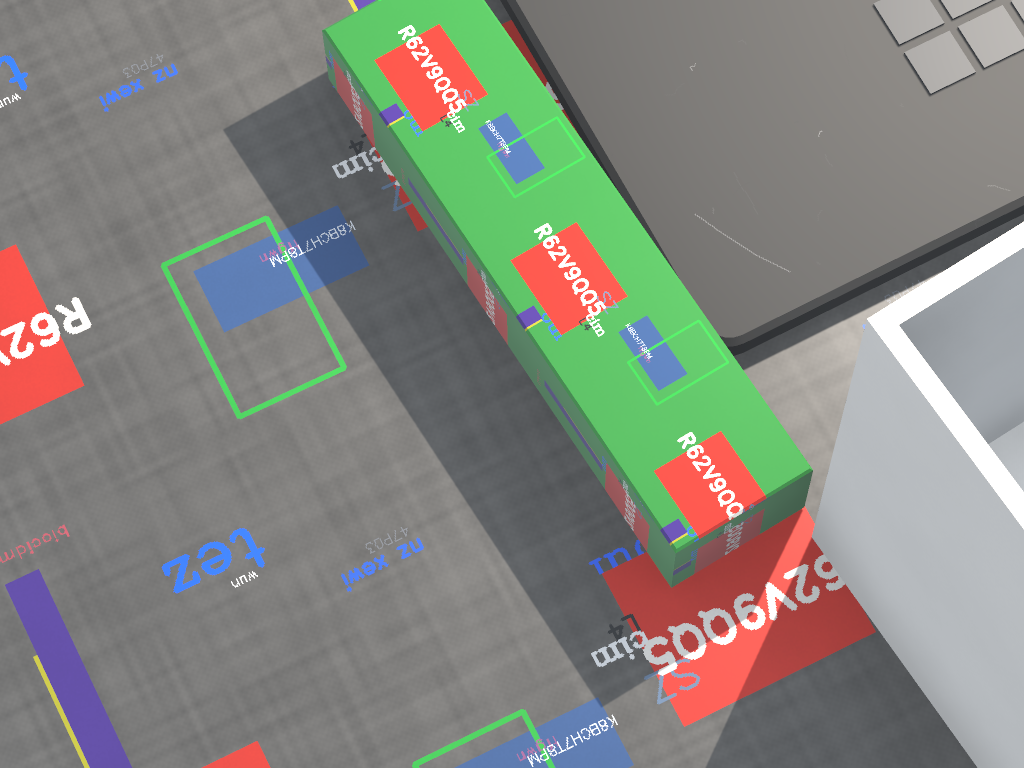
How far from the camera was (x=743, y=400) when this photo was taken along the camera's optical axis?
910 mm

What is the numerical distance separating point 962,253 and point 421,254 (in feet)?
0.540

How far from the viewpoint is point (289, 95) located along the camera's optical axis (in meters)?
0.985

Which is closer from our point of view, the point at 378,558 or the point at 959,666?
the point at 959,666

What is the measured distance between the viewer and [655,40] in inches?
38.46

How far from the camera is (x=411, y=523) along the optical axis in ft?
3.065

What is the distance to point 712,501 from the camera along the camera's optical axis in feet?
2.951

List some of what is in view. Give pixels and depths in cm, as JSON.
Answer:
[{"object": "box", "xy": [569, 278], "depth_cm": 92.5}]

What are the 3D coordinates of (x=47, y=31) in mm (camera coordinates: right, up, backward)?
(-146, 110, -993)

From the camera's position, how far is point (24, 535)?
0.934 m

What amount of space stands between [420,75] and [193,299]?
9.7cm

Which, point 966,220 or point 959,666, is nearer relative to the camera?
point 959,666

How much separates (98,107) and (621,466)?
209 mm

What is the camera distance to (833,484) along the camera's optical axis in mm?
880

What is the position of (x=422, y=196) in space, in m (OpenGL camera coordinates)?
(-0.027, 0.056, -0.951)

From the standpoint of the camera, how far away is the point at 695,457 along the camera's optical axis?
2.967 feet

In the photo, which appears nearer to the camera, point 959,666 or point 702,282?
point 959,666

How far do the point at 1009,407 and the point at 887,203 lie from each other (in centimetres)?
8.0
